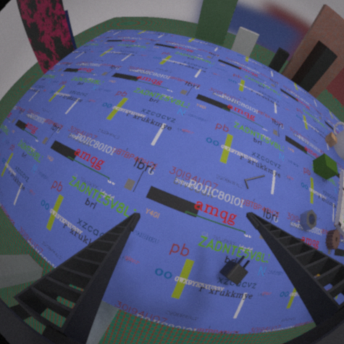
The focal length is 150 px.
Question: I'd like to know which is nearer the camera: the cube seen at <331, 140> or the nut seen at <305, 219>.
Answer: nut

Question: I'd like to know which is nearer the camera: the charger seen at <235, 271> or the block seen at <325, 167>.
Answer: charger

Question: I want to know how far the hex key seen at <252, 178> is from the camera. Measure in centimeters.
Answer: 25.7

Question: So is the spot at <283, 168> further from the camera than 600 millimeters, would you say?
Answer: nope

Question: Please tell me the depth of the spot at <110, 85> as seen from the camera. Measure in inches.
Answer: 13.2

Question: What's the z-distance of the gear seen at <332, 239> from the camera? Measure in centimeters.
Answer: 19.0

